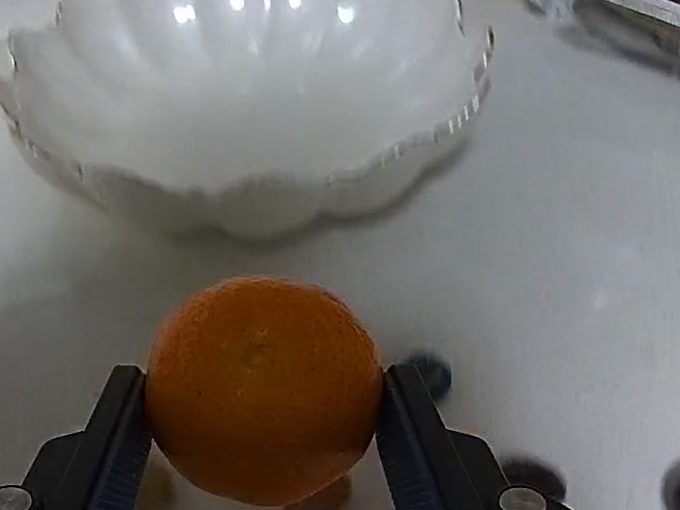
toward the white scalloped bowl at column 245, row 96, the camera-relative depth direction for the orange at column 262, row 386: farther
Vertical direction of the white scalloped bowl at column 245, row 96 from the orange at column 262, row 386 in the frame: up
